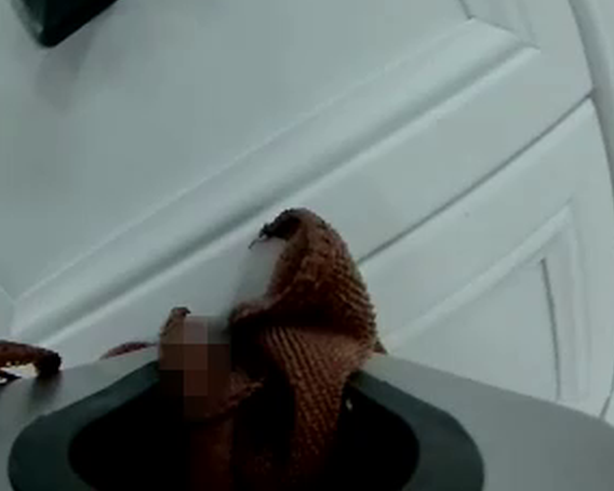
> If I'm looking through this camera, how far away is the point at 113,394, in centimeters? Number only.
6.8
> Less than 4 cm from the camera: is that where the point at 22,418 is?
No
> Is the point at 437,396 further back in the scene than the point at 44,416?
Yes
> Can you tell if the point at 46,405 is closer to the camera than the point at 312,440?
Yes
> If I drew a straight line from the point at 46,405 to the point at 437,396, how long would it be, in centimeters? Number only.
9.1
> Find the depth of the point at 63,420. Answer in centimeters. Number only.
5.5
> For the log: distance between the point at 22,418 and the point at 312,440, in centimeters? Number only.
6.9
